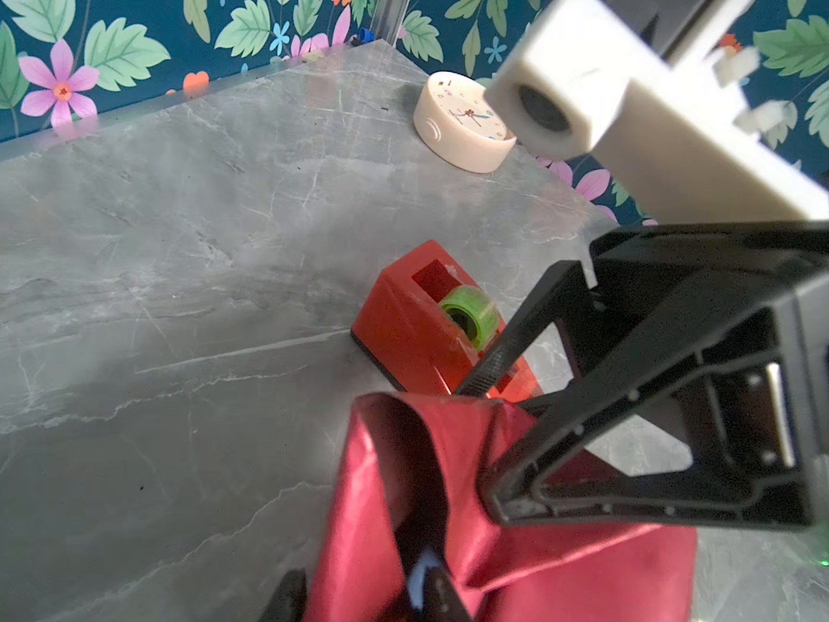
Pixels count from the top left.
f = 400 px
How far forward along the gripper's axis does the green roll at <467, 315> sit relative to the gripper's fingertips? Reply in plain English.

It's 169 millimeters.

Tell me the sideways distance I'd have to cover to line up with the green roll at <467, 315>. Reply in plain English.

63 millimeters right or so.

